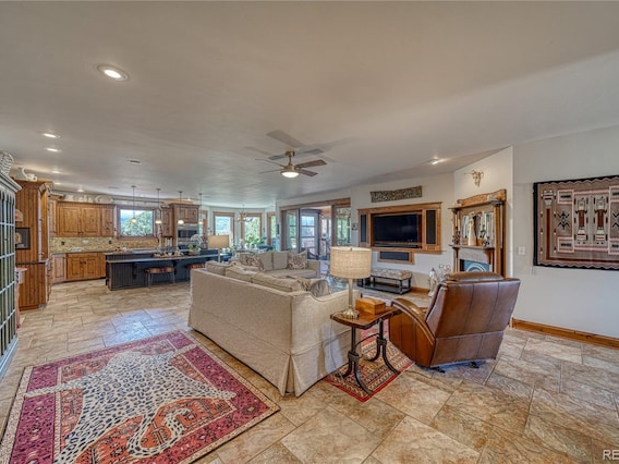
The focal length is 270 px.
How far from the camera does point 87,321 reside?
446cm

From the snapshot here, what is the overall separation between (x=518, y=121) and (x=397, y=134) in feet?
4.44

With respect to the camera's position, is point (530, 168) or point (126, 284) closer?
point (530, 168)

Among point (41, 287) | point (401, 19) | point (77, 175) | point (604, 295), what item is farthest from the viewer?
point (77, 175)

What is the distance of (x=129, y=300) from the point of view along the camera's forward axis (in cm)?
586

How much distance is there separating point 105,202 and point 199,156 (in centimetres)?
646

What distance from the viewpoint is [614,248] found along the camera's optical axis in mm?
3106

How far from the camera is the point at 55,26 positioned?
1.79 m

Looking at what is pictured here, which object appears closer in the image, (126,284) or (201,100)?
(201,100)

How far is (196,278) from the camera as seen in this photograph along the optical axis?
156 inches

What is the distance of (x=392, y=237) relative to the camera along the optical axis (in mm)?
6745

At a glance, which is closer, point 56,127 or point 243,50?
point 243,50

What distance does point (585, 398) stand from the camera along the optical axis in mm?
2209

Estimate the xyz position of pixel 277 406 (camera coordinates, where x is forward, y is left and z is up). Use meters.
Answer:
(2.23, 0.26, -1.44)

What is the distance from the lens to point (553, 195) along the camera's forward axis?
11.4 ft

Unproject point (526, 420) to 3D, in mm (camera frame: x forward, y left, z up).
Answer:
(1970, -1683, -1460)

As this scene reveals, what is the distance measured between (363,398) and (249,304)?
4.62ft

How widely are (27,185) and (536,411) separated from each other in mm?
7717

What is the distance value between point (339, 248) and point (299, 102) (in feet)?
4.87

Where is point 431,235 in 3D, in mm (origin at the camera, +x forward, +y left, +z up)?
(5997, -2810, -88)

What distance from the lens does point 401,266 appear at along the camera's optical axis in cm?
661

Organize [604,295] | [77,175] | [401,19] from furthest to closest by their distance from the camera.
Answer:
[77,175] → [604,295] → [401,19]

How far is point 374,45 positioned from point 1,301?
427 centimetres
